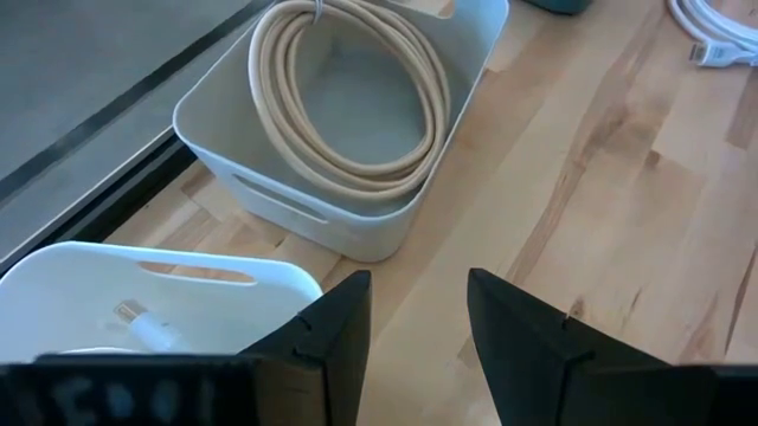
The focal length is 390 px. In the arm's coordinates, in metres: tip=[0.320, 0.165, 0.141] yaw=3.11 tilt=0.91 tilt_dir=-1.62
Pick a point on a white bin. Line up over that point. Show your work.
White bin: at (357, 86)
Going straight down, the gripper lands at: (395, 372)
Gap right in the image ≈ -0.030 m
Gap up in the image ≈ 0.219 m
Image right, in the arm's axes = (cos(yaw), sin(yaw)) = (cos(3.11), sin(3.11)) = (-1.000, 0.032)
Image up, in the arm's axes = (-sin(yaw), cos(yaw)) = (-0.032, -1.000)
Move = gap right × image right + gap up × image up = -0.030 × (-1.000, 0.032) + 0.219 × (-0.032, -1.000) = (0.023, -0.220) m
Target = tip + move = (0.320, 0.165) + (0.023, -0.220) = (0.343, -0.055) m
Length of the move = √(0.023² + (-0.220)²) = 0.221 m
Already lined up (within 0.02 m)? 0.221 ≥ 0.02, so no
